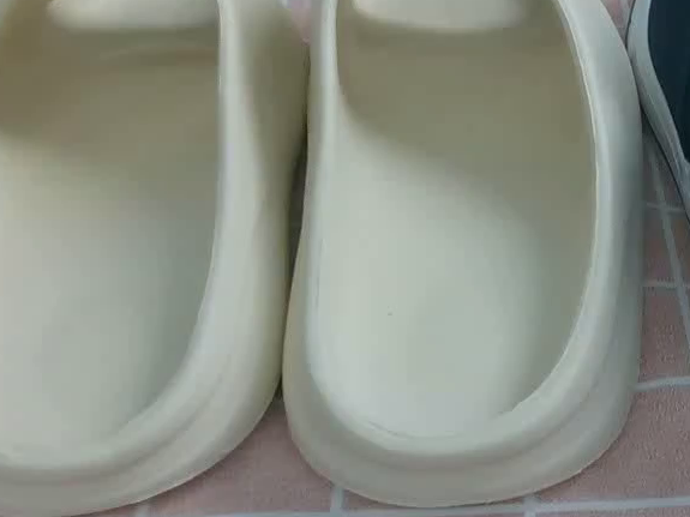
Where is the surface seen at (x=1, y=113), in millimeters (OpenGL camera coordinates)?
(-107, 45, -371)

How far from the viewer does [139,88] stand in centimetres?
40.4

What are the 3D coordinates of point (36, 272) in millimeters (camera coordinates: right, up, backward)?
(-89, -5, -338)

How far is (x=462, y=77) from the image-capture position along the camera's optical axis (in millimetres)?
387

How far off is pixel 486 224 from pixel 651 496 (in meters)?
0.099

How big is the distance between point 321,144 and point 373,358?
0.076 metres

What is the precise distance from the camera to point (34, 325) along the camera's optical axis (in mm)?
323

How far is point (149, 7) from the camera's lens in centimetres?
41.1

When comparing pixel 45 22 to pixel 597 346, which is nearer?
pixel 597 346

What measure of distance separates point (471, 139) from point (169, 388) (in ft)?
0.453

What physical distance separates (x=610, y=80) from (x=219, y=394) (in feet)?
0.482

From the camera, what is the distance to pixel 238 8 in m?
0.352

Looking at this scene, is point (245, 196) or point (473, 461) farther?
point (245, 196)

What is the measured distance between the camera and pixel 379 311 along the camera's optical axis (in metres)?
0.304

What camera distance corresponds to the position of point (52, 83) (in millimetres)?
393

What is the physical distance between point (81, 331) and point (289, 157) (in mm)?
89

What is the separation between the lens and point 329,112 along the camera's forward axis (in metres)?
0.337

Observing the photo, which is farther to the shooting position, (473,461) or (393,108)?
(393,108)

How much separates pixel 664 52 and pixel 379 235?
117 millimetres

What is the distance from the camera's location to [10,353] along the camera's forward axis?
31.4 cm

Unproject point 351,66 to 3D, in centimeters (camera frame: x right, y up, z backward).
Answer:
(0.2, 6.4, -37.2)
